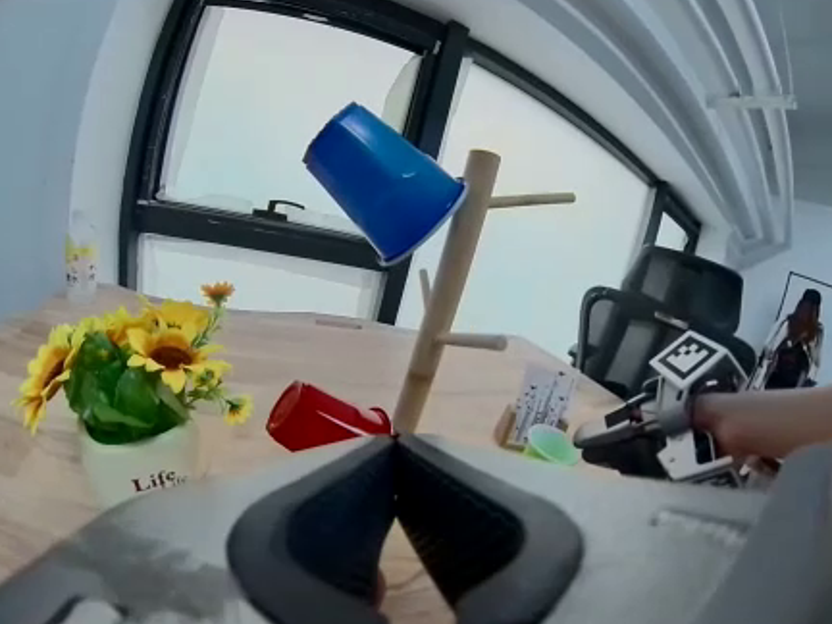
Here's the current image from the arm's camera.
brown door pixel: Brown door not found.
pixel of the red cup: (318, 416)
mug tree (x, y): (451, 268)
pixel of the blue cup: (382, 183)
